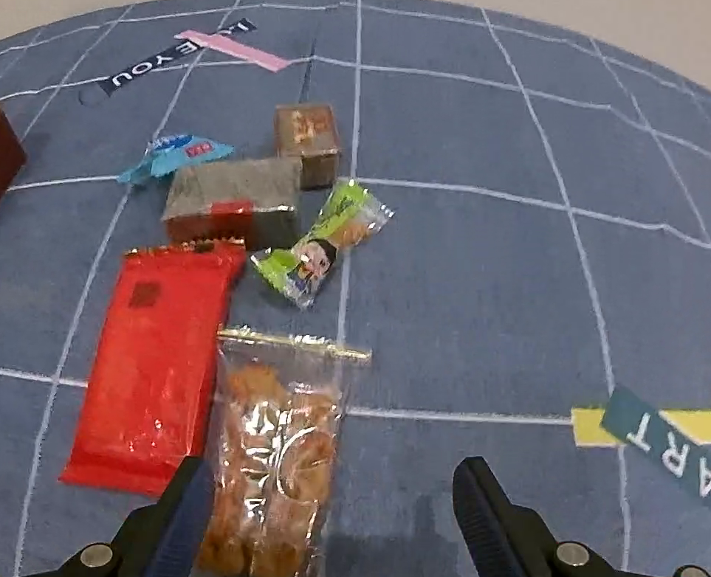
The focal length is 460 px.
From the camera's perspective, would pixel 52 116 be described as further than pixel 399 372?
Yes

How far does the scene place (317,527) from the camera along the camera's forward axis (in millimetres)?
132

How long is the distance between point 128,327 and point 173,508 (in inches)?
4.25

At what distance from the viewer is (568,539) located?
0.472ft

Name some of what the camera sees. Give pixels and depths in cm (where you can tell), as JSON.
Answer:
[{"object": "red pack", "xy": [158, 362], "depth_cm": 15.9}, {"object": "clear bag", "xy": [276, 458]}]

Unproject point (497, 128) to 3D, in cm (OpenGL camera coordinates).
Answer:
(9.3, 10.6, -27.6)

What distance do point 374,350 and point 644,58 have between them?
0.499 meters

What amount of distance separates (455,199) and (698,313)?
0.159 meters

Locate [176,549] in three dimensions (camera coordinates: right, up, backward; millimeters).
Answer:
(-36, -51, -74)

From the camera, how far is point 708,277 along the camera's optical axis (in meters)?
0.228

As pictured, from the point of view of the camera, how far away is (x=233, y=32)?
13.26 inches

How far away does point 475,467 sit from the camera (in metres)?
0.099

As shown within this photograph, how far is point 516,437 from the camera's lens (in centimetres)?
16.7

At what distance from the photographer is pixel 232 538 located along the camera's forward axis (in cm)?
12.3

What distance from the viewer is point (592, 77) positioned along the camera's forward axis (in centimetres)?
34.5

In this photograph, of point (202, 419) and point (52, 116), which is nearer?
point (202, 419)

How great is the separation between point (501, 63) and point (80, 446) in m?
0.384

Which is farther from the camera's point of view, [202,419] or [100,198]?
[100,198]
